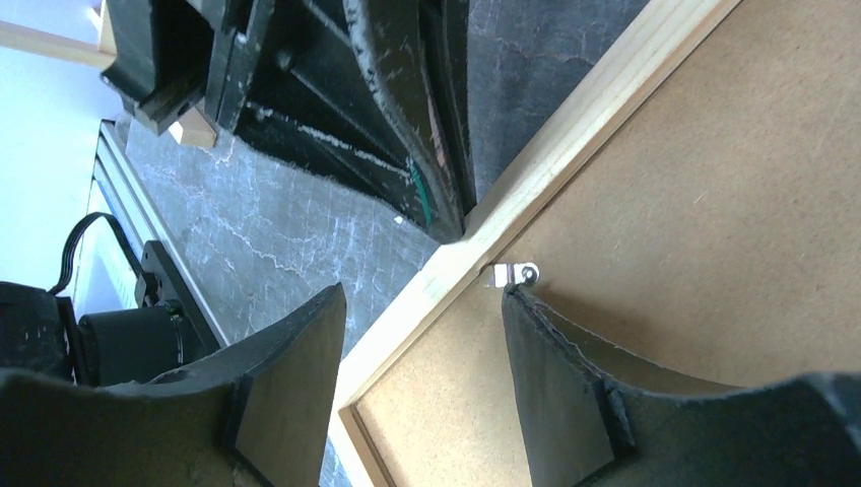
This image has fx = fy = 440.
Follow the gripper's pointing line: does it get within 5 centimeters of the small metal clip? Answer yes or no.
Yes.

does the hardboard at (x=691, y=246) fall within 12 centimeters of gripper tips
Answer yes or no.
Yes.

